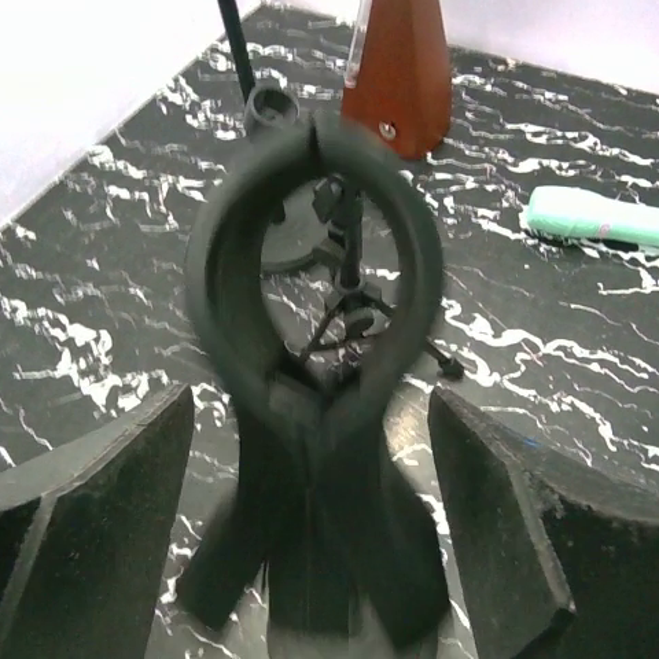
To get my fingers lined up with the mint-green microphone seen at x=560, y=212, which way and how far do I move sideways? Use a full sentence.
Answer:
Taken left-right from the claw, the mint-green microphone seen at x=560, y=212 is located 22.5 cm to the right.
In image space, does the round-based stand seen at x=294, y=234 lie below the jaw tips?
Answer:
No.
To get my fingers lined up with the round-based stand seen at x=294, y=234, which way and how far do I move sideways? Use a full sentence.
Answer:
Taken left-right from the claw, the round-based stand seen at x=294, y=234 is located 2.1 cm to the left.
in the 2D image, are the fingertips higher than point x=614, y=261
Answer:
No.
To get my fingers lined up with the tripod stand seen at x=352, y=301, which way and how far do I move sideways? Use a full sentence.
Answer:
Taken left-right from the claw, the tripod stand seen at x=352, y=301 is located 2.7 cm to the right.
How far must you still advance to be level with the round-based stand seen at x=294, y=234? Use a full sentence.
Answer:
The along-axis distance from the fingertips to the round-based stand seen at x=294, y=234 works out to 33.1 cm.
